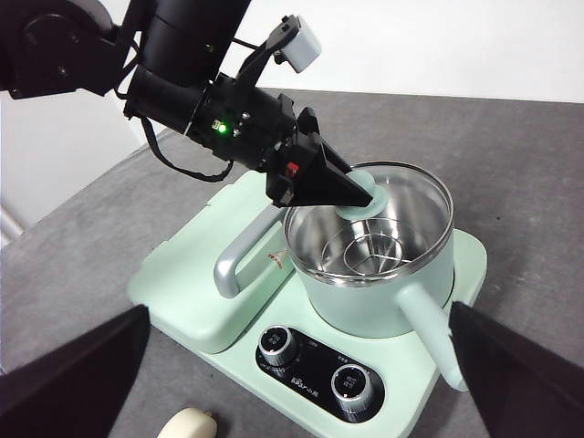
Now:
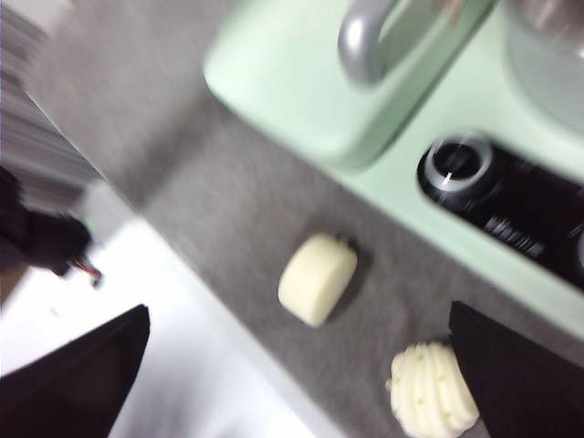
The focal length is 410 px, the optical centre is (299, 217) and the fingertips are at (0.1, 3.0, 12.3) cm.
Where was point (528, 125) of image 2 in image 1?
[316, 322]
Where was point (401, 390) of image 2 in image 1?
out of view
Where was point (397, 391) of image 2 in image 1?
out of view
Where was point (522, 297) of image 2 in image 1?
[311, 427]
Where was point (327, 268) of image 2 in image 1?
[191, 427]
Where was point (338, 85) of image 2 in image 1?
[213, 296]
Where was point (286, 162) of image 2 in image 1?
[173, 358]
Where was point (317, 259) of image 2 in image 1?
[185, 421]
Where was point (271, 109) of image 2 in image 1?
[170, 310]
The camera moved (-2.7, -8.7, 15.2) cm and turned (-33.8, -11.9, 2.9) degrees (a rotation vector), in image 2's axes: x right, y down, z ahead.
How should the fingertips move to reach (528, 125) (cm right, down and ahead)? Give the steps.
Match in image 1: (316, 322)
Lens distortion: small
With the camera's turn undone = (316, 322) rotated by (33.8, 11.9, -2.9) degrees = (407, 67)
Disparity in x = 407 - 528 = -121 px
Pixels from centre = 407 - 299 = 108 px
Depth = (focal length * move right - pixels from centre * move ahead) / disparity = (410 * (-2.7) - 108 * 15.2) / (-121) = (-1107 - 1641.6) / (-121) = -2748.6 / (-121) = 22.7 cm
Right of the camera = (x - centre x) * depth / focal length = (528 - 299) * 22.7 / 410 = 12.7 cm
Down from the camera = (y - centre y) * depth / focal length = (125 - 217) * 22.7 / 410 = -5.1 cm
From the fingertips = (right, down, depth) - fingertips = (12.7, -5.1, 22.7) - (0.1, 3.0, 12.3) = (12.6, -8.1, 10.4) cm
Between the fingers? no
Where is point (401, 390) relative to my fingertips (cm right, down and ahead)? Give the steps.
Match in image 1: out of view, so can't triangulate
Depth ≈ 25.7 cm
Right of the camera = (x - centre x) * depth / focal length = (401 - 299) * 25.7 / 410 = 6.4 cm
Down from the camera = (y - centre y) * depth / focal length = (390 - 217) * 25.7 / 410 = 10.8 cm
From the fingertips = (right, down, depth) - fingertips = (6.4, 10.8, 25.7) - (0.1, 3.0, 12.3) = (6.3, 7.8, 13.4) cm
Between the fingers? no
